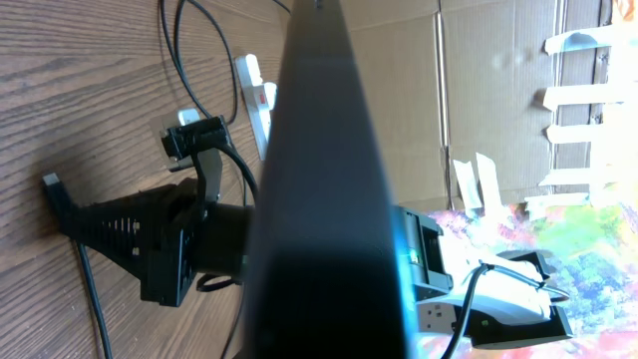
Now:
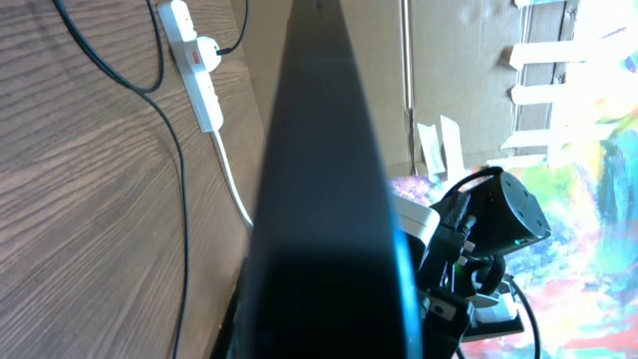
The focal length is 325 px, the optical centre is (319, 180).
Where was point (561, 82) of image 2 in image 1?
[598, 122]
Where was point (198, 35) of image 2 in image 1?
[264, 81]
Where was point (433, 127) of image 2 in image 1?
[468, 163]
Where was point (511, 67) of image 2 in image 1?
[546, 108]
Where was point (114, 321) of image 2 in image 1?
[194, 303]
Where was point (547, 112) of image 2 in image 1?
[586, 151]
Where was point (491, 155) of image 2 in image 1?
[530, 192]
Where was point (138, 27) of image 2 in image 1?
[222, 75]
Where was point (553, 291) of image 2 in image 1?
[610, 343]
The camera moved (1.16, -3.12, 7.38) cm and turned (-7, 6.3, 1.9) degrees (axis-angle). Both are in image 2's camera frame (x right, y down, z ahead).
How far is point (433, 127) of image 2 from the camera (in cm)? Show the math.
Match in image 1: (468, 163)
Lens distortion: small
Without the rotation = (468, 163) rotated by (7, -6.3, -1.9) degrees = (427, 120)
Parallax in y = 120 - 127 = -7 px, too small to triangulate
Depth by eye ~ 96.6 cm
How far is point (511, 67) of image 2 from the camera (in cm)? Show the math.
Match in image 1: (546, 108)
Lens distortion: small
Without the rotation = (546, 108) rotated by (7, -6.3, -1.9) degrees = (500, 65)
Parallax in x = 500 - 511 = -11 px
Pixels from centre = 500 - 319 = 181 px
Depth = (focal length * move right - pixels from centre * move ahead) / parallax = (325 * 1.16 - 181 * 7.38) / (-11) = (377 - 1335.78) / (-11) = -958.78 / (-11) = 87.2 cm
